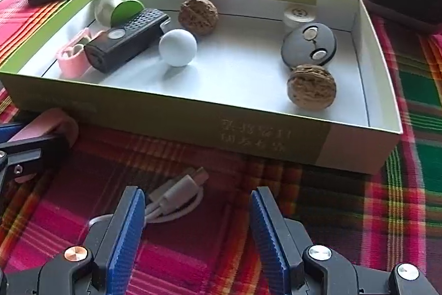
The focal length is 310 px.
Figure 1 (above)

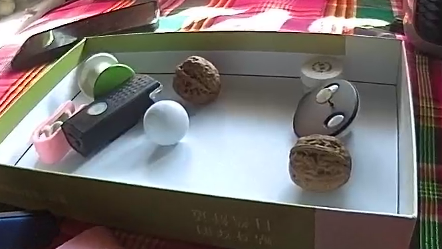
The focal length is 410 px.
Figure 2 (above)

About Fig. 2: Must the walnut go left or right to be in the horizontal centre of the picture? left
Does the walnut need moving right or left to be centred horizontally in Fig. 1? left
